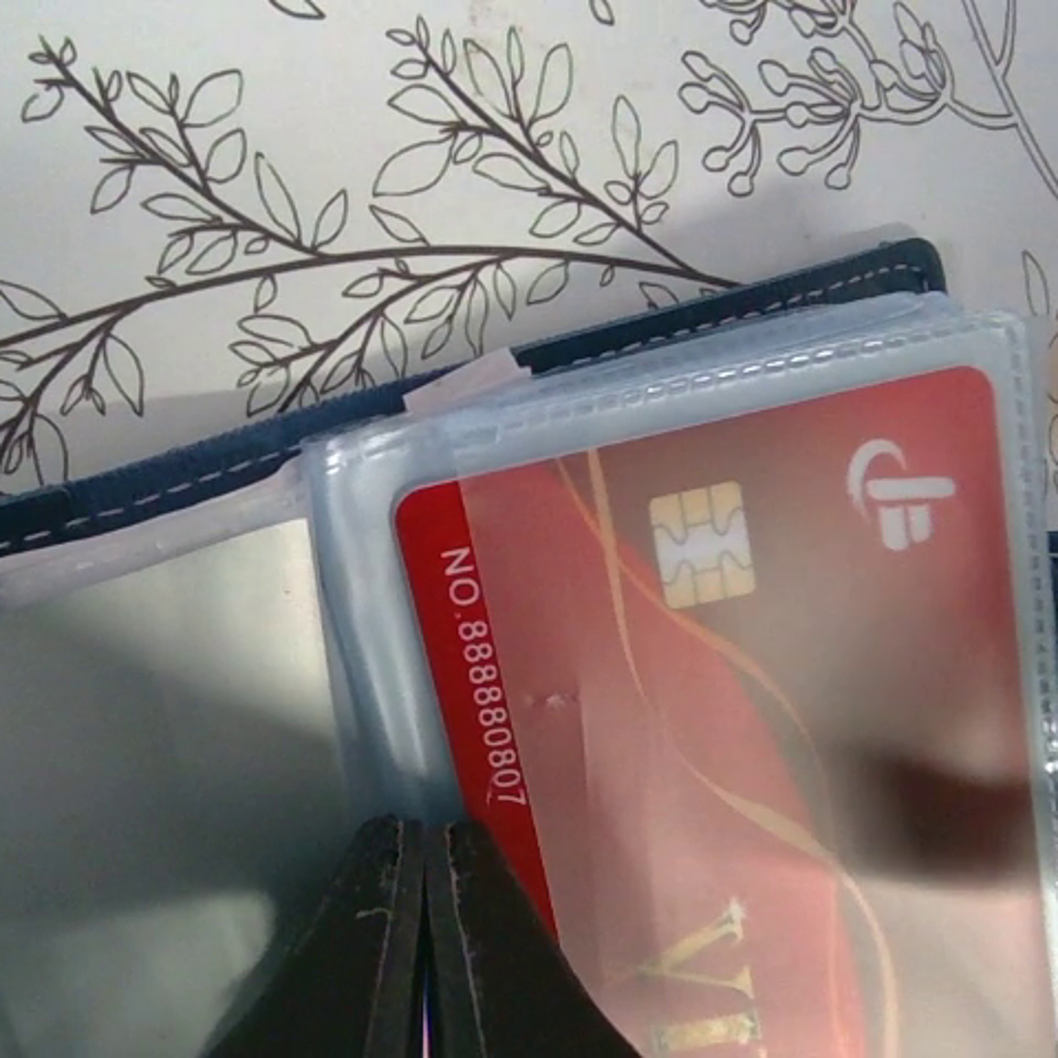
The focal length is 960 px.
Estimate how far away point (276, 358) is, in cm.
8.8
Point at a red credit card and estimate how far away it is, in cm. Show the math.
Location: (713, 596)
Edges: (458, 771), (1023, 708)
Span in the image = √((1023 - 458)² + (771 - 708)²) = 569 px
Real span ≈ 5.4 cm
Depth = focal length × real span / span in the image = 960 × 5.4 / 569 = 9.1 cm
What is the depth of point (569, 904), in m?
0.095
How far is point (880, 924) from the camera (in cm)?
9.6
